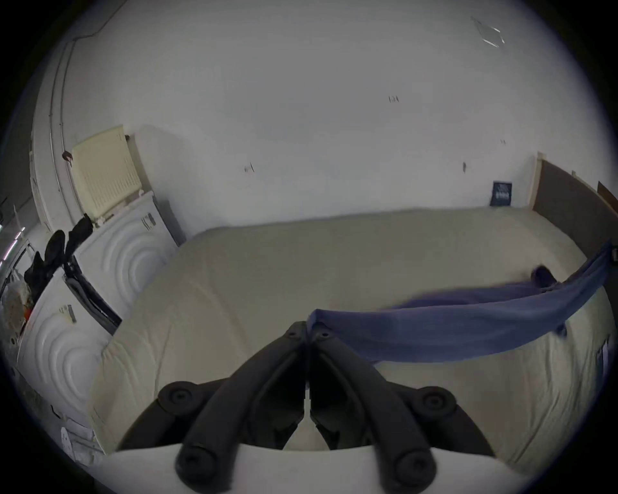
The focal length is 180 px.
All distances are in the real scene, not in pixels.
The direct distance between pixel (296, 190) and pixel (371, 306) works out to 59.5 centimeters.
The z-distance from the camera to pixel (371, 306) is 36.9 centimeters.
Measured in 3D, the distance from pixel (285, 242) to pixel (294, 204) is 24.4 centimeters.
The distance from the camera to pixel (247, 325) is 38.2 centimeters.
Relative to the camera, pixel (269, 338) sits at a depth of 34.8 centimeters.
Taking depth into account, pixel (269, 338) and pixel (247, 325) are 7.0 centimeters apart.
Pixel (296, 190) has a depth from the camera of 78.4 centimeters.
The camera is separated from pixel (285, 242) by 66.4 centimeters.
